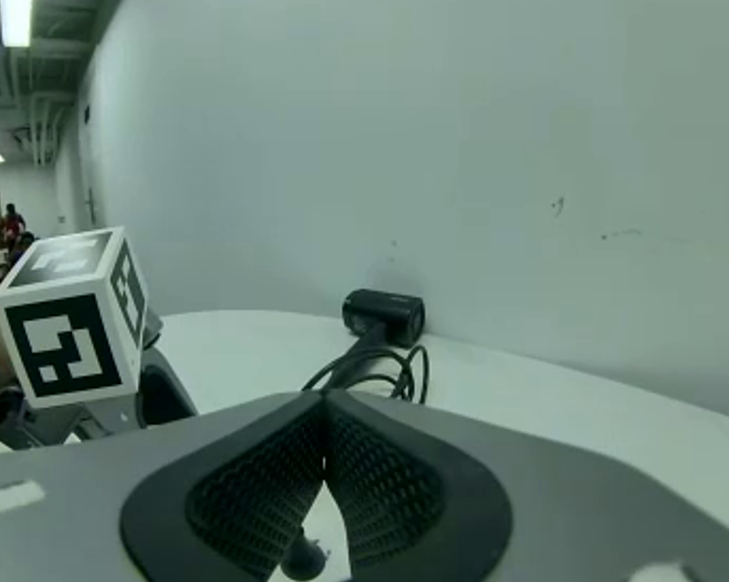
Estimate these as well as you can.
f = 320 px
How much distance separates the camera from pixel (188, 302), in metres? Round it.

approx. 1.14m

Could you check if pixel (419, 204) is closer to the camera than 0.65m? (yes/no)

yes

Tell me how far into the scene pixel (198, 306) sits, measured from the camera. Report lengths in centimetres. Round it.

approx. 108cm

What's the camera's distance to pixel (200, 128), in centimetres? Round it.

approx. 78cm

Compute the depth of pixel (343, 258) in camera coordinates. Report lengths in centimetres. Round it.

approx. 59cm

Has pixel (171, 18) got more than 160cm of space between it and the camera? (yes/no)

no

